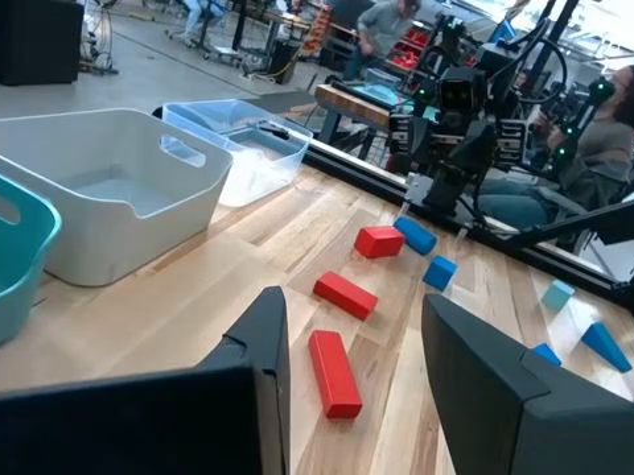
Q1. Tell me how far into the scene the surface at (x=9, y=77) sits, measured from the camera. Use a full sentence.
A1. The camera is separated from the surface at (x=9, y=77) by 2964 millimeters.

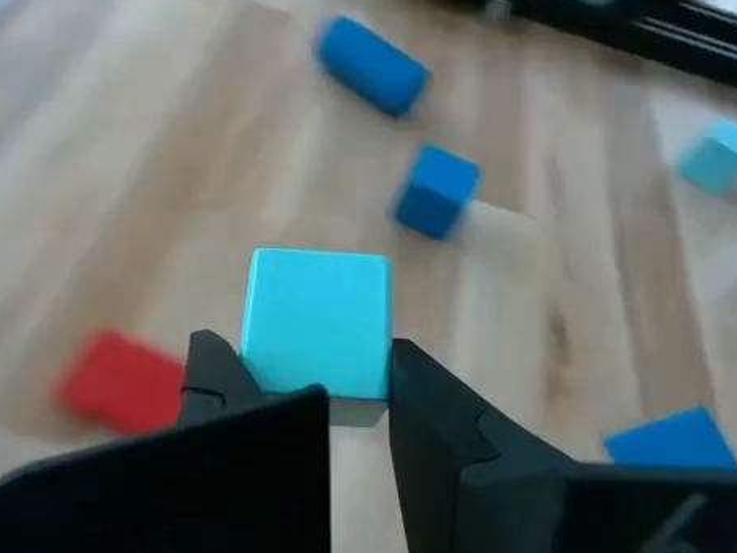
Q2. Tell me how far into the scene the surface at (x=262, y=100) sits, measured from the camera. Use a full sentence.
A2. The camera is separated from the surface at (x=262, y=100) by 289 millimeters.

